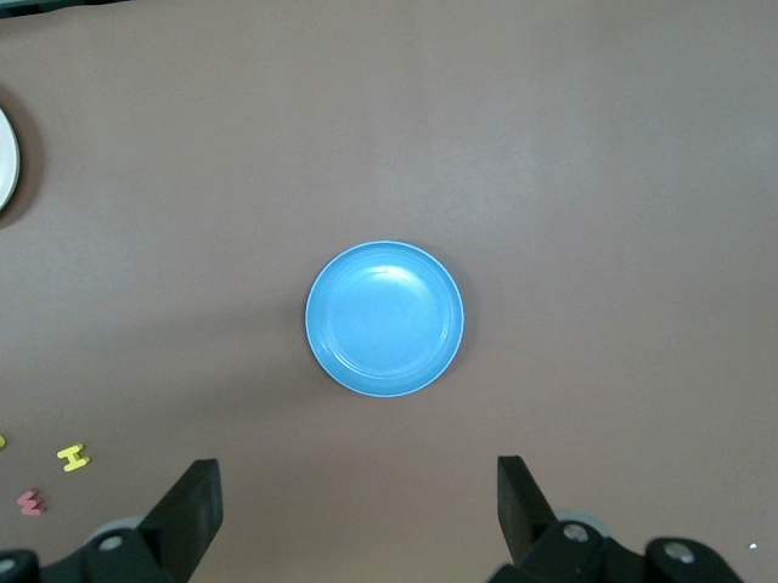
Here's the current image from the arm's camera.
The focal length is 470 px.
From the camera, how far is the blue plate @ (385,321)?
60.9cm
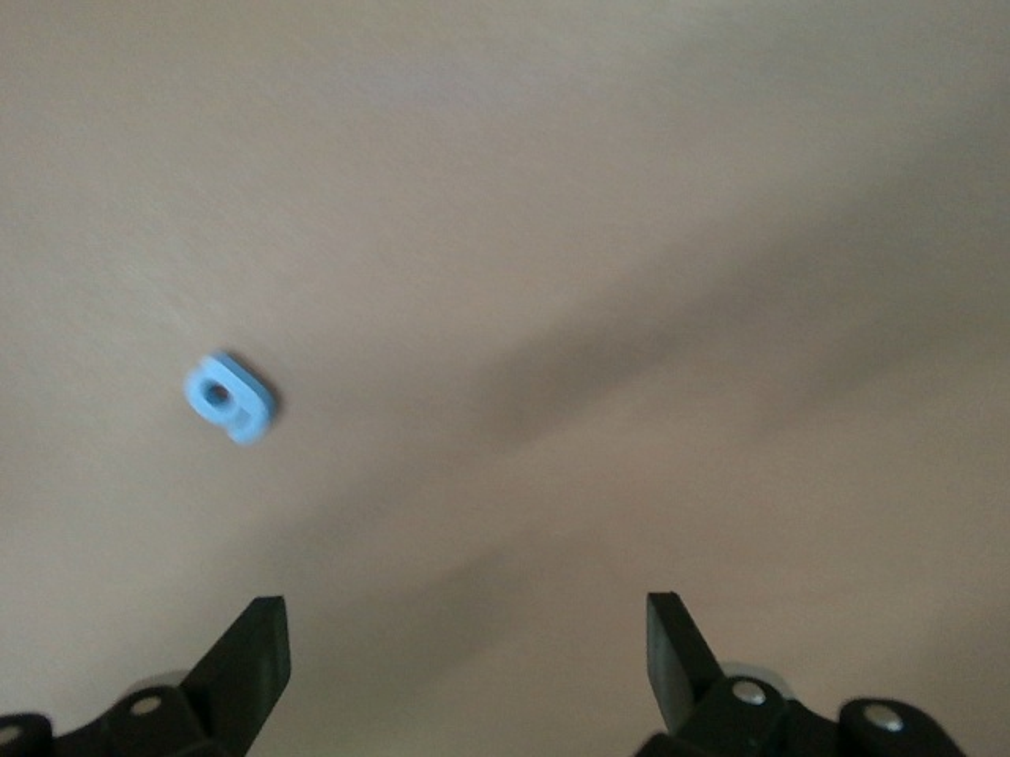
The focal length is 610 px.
From the camera, how far is the lone blue letter @ (232,395)?
23.8cm
